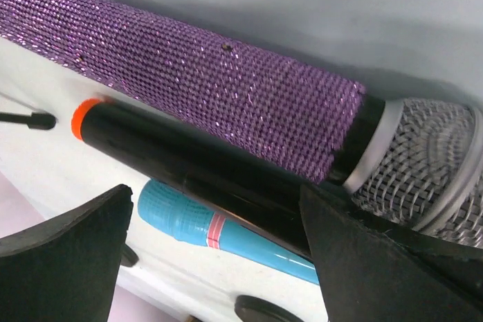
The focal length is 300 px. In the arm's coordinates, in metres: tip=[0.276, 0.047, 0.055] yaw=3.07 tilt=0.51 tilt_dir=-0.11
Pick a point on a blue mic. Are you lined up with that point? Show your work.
Blue mic: pixel (211, 225)
Going straight down, the gripper lands at: (238, 158)
Offset right in the picture: about -0.010 m
Offset up in the picture: about -0.062 m
Picture right, in the arm's axes = (cos(yaw), sin(yaw)) = (cos(3.07), sin(3.07)) = (-0.997, 0.072)
Picture up, in the arm's axes = (-sin(yaw), cos(yaw)) = (-0.072, -0.997)
Move = offset right * picture right + offset up * picture up = -0.010 * (-0.997, 0.072) + (-0.062) * (-0.072, -0.997) = (0.014, 0.061) m
Goal = tip + move = (0.276, 0.047) + (0.014, 0.061) = (0.290, 0.108) m
Length of the move = sqrt(0.014^2 + 0.061^2) = 0.063 m
Lined up (within 0.02 m)? 0.063 >= 0.02, so no
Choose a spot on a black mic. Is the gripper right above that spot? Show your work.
Black mic: pixel (198, 166)
Going straight down, the gripper lands at: (238, 158)
Offset right in the picture: about -0.020 m
Offset up in the picture: about -0.007 m
Picture right, in the arm's axes = (cos(yaw), sin(yaw)) = (cos(3.07), sin(3.07)) = (-0.997, 0.072)
Picture up, in the arm's axes = (-sin(yaw), cos(yaw)) = (-0.072, -0.997)
Move = offset right * picture right + offset up * picture up = -0.020 * (-0.997, 0.072) + (-0.007) * (-0.072, -0.997) = (0.020, 0.006) m
Goal = tip + move = (0.276, 0.047) + (0.020, 0.006) = (0.296, 0.053) m
Length of the move = sqrt(0.020^2 + 0.006^2) = 0.021 m
Lined up (within 0.02 m)? 0.021 >= 0.02, so no
